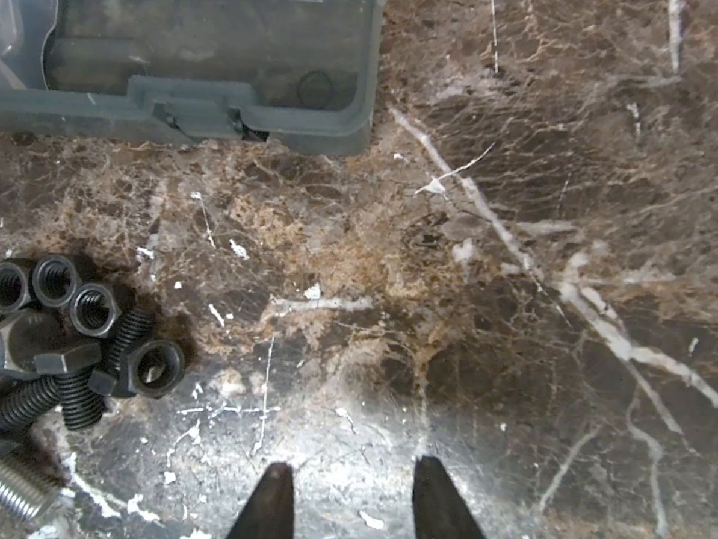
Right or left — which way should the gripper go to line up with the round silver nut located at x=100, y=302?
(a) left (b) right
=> (a)
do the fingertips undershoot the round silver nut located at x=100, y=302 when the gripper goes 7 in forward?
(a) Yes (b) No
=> (b)
